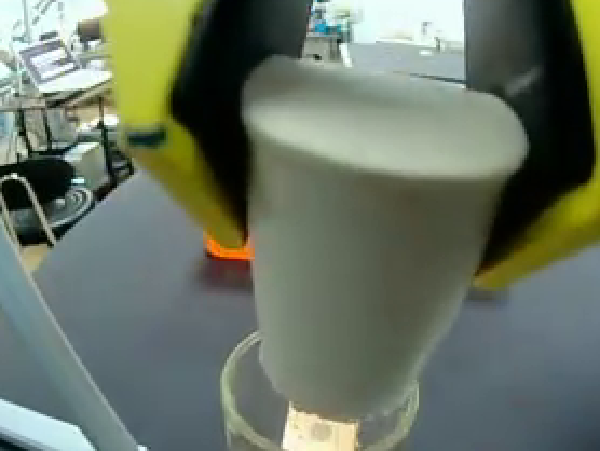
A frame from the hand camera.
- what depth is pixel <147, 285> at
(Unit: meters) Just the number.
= 0.415
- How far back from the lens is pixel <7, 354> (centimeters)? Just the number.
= 32.6
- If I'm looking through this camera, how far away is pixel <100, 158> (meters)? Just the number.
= 2.459
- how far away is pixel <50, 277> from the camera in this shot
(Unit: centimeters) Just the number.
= 42.8
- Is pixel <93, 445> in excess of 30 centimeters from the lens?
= no
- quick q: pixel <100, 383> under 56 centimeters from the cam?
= yes
